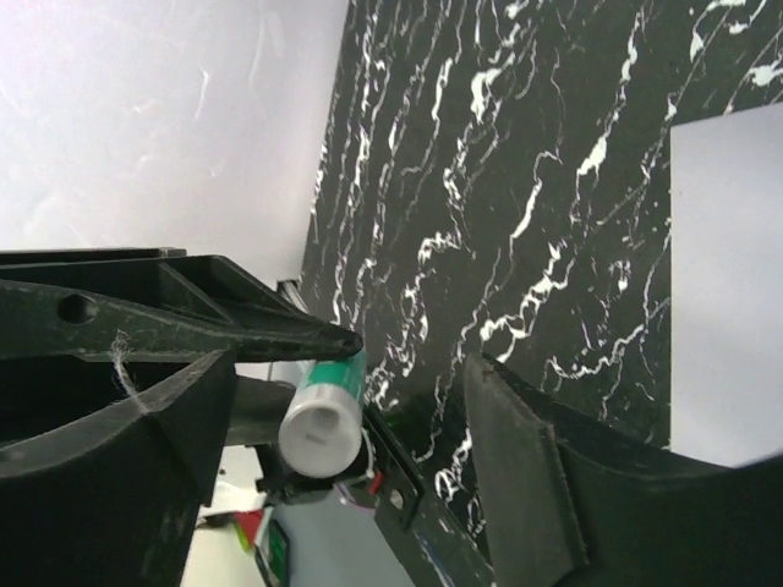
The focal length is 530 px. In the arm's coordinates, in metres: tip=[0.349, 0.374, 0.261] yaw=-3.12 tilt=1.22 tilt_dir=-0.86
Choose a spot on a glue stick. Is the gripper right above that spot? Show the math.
Glue stick: pixel (322, 424)
Going straight down, the gripper lands at: (758, 316)
Gap right in the picture ≈ 0.005 m, after correcting for the viewing angle (in raw pixels, the point is left of the landing spot)
Gap up in the picture ≈ -0.016 m
Picture right, in the arm's axes = (cos(yaw), sin(yaw)) = (cos(-3.12), sin(-3.12)) = (-1.000, -0.022)
Picture up, in the arm's axes = (-sin(yaw), cos(yaw)) = (0.022, -1.000)
Move = gap right · picture right + gap up · picture up = 0.005 · (-1.000, -0.022) + (-0.016) · (0.022, -1.000) = (-0.005, 0.016) m
Goal = tip + move = (0.349, 0.374) + (-0.005, 0.016) = (0.344, 0.390) m
Distance to move = √((-0.005)² + 0.016²) = 0.017 m
Lined up (within 0.02 m)? 0.017 < 0.02, so yes
